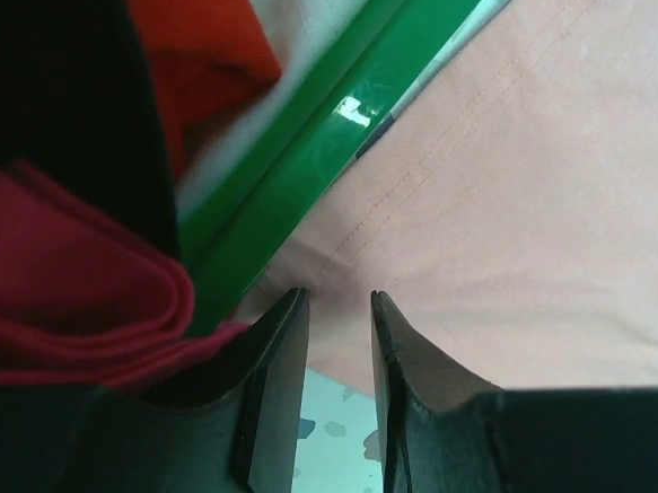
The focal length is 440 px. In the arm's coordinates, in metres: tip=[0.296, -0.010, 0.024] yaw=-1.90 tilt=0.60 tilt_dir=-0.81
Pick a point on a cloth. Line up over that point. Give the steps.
Cloth: pixel (93, 307)
Spot straight below the gripper: (326, 279)
Gap right in the picture: about -0.053 m
Gap up in the picture: about 0.039 m (as if seen from straight overhead; perspective puts the point's pixel below the landing spot)
Picture right, in the arm's axes = (cos(yaw), sin(yaw)) = (cos(-1.90), sin(-1.90)) = (-0.323, -0.946)
Picture up, in the arm's axes = (-sin(yaw), cos(yaw)) = (0.946, -0.323)
Move = gap right * picture right + gap up * picture up = -0.053 * (-0.323, -0.946) + 0.039 * (0.946, -0.323) = (0.054, 0.038) m
Goal = tip + move = (0.296, -0.010) + (0.054, 0.038) = (0.350, 0.028) m
Distance to move = sqrt(0.054^2 + 0.038^2) = 0.066 m
Already lined up (within 0.02 m)? 0.066 >= 0.02, so no
